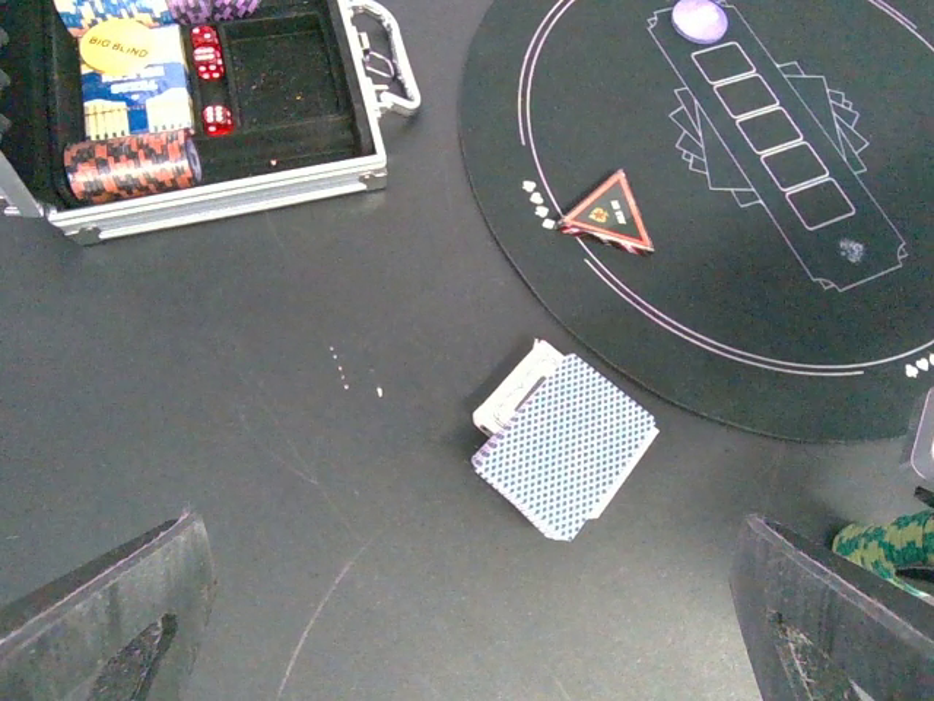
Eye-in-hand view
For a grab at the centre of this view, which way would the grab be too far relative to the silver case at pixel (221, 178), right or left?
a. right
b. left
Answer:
a. right
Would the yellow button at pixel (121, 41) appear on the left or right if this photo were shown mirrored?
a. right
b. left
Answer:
a. right
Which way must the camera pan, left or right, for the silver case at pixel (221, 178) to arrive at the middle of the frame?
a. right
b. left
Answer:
b. left
